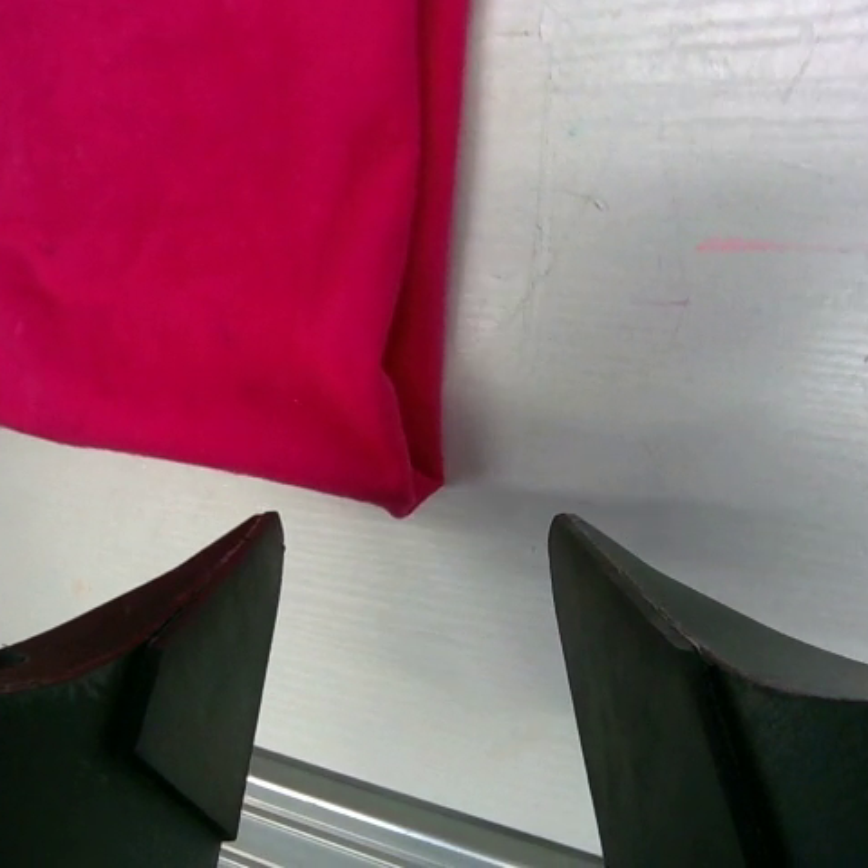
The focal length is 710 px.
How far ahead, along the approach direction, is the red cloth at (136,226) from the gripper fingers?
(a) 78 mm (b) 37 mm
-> (a)
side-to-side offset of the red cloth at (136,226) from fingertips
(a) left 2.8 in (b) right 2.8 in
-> (a)
